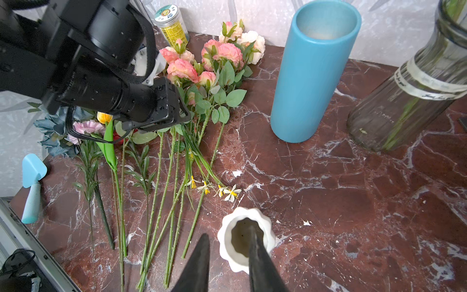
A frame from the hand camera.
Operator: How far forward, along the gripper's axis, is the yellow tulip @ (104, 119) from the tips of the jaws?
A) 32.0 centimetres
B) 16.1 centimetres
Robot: A
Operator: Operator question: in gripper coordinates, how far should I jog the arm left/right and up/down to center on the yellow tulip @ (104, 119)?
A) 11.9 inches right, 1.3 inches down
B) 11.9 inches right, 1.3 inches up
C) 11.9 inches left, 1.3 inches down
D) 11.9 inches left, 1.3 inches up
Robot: C
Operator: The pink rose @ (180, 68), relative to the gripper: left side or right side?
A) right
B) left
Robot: B
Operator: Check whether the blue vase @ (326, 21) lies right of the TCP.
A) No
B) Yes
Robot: B
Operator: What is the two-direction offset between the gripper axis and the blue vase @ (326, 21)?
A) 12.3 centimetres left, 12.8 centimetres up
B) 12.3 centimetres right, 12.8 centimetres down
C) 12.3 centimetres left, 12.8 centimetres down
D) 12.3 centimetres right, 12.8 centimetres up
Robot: D
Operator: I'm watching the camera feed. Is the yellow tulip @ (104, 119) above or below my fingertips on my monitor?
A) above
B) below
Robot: A
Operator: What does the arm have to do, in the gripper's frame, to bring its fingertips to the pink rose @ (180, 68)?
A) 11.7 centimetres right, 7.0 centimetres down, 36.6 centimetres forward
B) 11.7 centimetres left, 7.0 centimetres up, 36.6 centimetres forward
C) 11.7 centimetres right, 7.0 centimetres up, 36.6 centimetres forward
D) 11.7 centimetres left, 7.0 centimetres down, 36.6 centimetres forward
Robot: B
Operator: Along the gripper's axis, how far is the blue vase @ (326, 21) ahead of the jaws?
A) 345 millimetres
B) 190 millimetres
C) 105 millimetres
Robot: B
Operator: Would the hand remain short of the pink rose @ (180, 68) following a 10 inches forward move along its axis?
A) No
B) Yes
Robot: B
